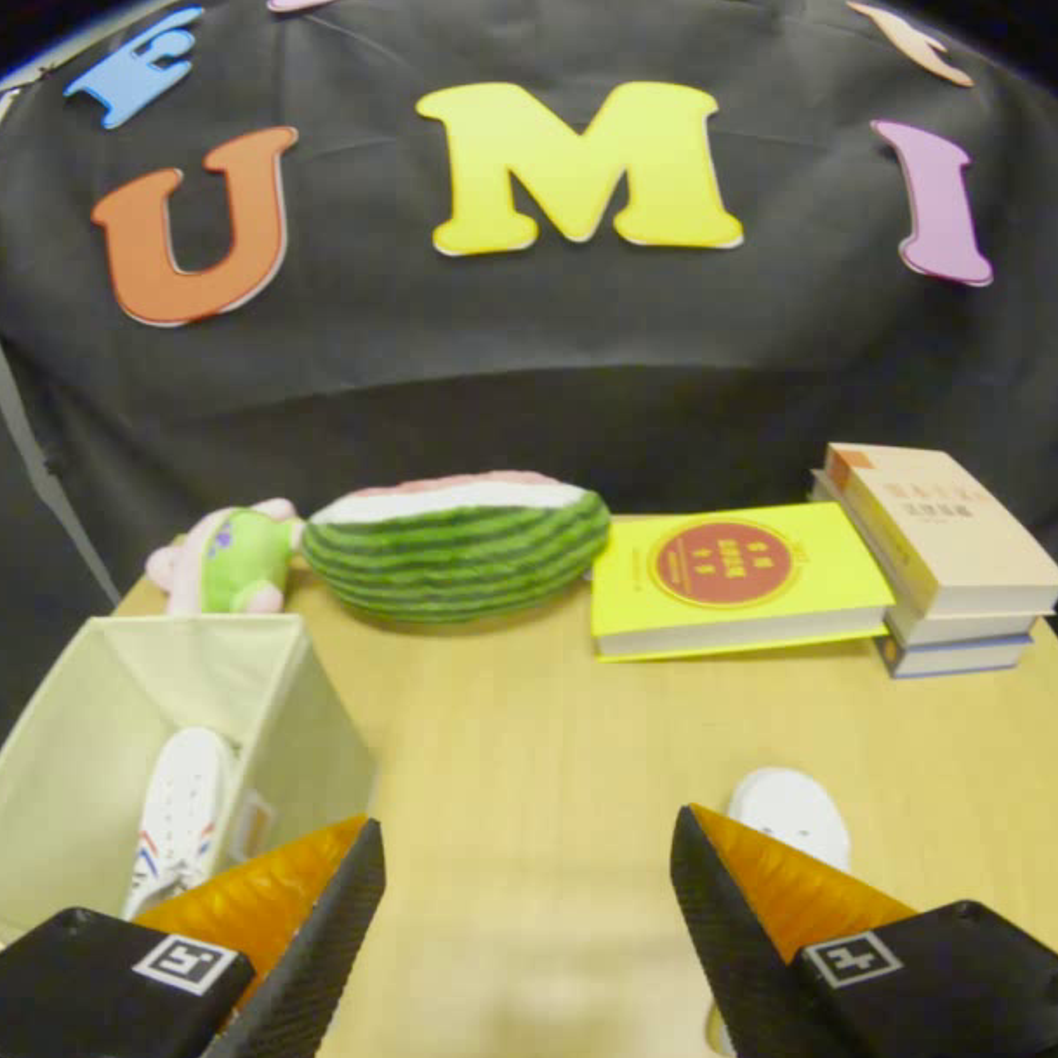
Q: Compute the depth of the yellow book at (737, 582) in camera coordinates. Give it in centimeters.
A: Roughly 48 centimeters
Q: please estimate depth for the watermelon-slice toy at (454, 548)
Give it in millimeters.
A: Roughly 459 millimeters
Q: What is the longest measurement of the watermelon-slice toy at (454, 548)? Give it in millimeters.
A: Roughly 281 millimeters
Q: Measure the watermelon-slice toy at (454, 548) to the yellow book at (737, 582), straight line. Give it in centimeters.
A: Roughly 25 centimeters
